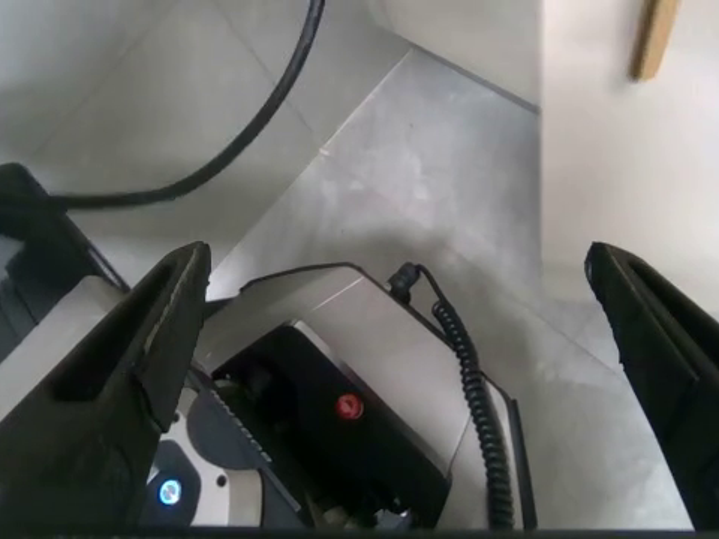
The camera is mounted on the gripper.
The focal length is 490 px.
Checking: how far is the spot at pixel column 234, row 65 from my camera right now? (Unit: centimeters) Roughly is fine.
About 66 centimeters from the camera.
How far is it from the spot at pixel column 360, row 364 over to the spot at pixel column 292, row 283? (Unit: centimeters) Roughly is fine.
Somewhere around 14 centimeters.
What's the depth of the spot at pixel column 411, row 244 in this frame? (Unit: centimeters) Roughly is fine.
It's about 79 centimeters away.
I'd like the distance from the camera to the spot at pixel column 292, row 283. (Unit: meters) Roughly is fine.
The camera is 0.62 meters from the spot at pixel column 292, row 283.
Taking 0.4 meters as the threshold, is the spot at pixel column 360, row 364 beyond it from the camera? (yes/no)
Yes.
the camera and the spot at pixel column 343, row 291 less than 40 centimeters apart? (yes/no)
No.
